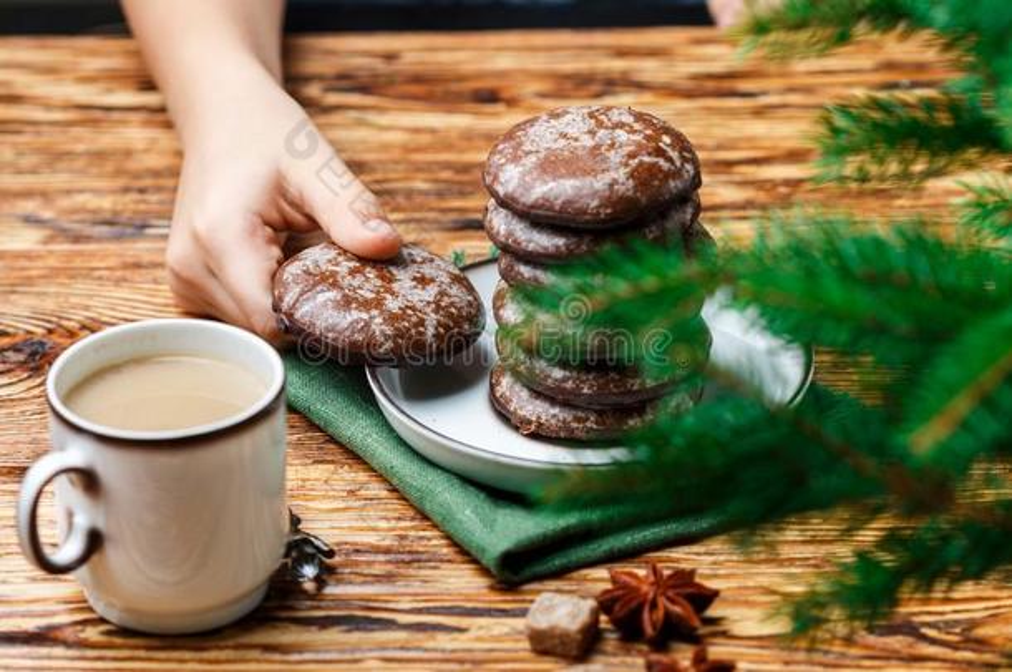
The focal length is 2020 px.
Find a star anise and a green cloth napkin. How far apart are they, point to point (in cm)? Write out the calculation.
Star anise: pixel (656, 603), depth ≈ 65.9 cm
Green cloth napkin: pixel (471, 503), depth ≈ 72.0 cm
Difference across the image ≈ 6.7 cm
Depth difference = 72.0 - 65.9 = 6.1 cm
Distance = √(difference across the image² + depth difference²) = √(6.7² + 6.1²) = 9.1 cm
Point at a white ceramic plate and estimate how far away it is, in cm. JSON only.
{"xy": [531, 462], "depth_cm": 70.8}
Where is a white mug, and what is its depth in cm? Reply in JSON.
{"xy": [163, 488], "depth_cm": 63.3}
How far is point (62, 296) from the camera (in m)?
0.885
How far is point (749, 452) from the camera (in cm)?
51.0
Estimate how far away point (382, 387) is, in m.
0.770
